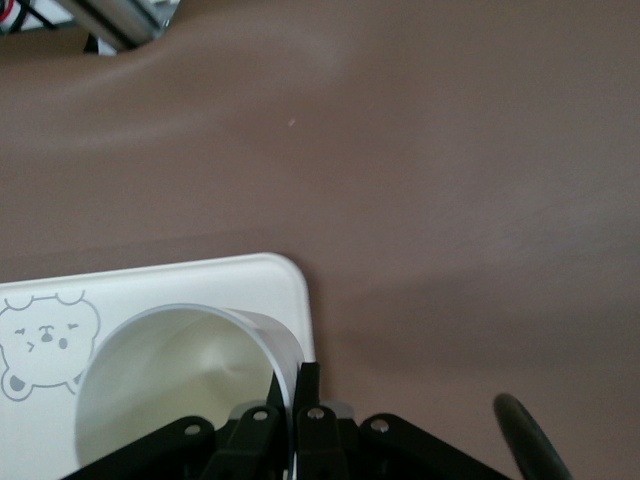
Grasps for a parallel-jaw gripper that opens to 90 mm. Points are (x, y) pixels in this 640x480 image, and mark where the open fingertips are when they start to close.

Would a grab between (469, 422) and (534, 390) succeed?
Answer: Yes

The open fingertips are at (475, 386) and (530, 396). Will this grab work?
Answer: Yes

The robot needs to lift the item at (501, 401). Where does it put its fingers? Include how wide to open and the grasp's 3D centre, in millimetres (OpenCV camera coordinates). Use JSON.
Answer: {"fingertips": [[466, 399], [537, 402]], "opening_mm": 48, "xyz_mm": [127, 113, 272]}

